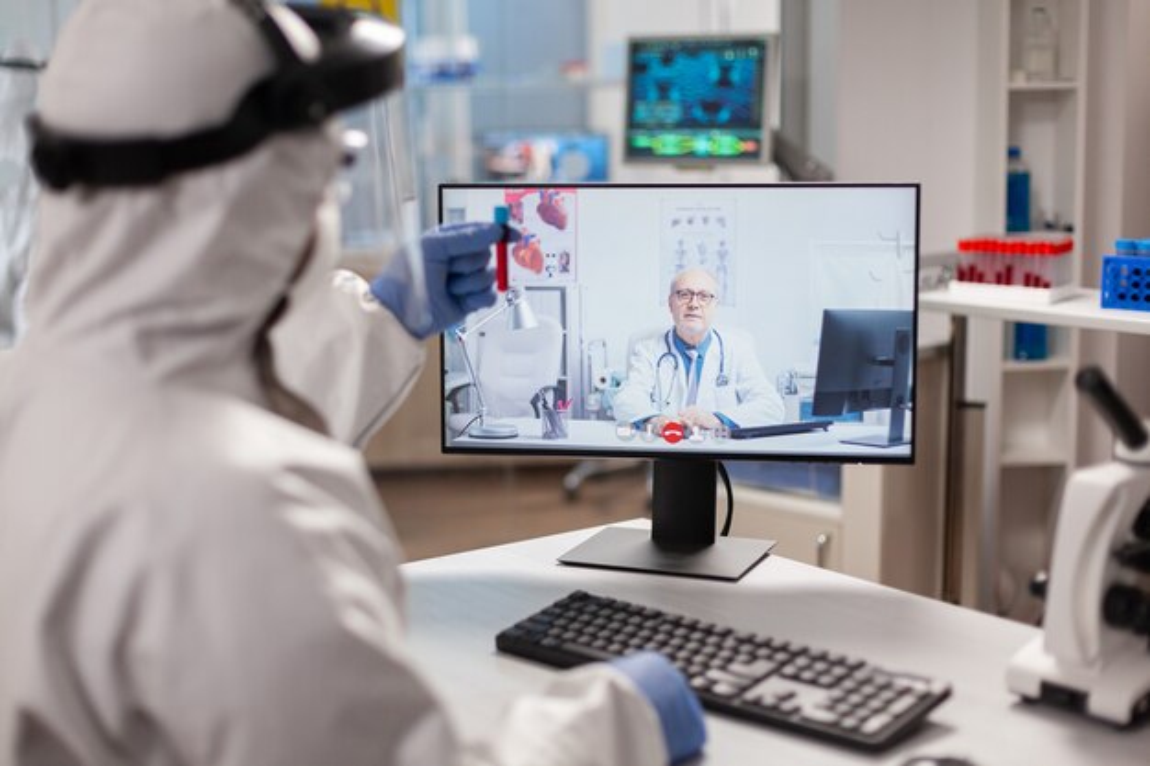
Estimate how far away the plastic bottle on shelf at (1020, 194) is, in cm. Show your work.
Edges: (1017, 145), (1017, 232)
Actual span: about 19.7 cm
Span in the image = 232 - 145 = 87 px
Focal length: about 1440 px
Depth = focal length * actual span / span in the image = 1440 * 19.7 / 87 = 326.1 cm
